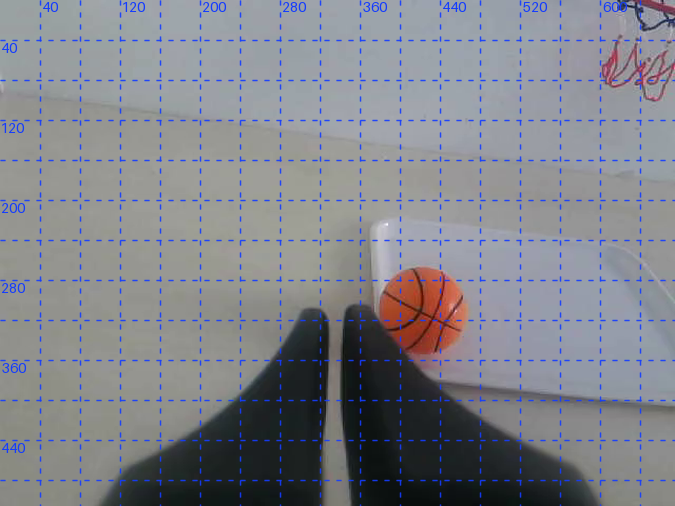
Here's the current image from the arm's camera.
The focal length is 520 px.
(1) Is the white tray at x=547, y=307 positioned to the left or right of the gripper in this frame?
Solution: Right
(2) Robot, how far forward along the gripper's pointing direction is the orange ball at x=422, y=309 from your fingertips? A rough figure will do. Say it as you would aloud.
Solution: Twenty centimetres
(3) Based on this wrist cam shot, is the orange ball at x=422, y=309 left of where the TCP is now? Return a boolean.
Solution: False
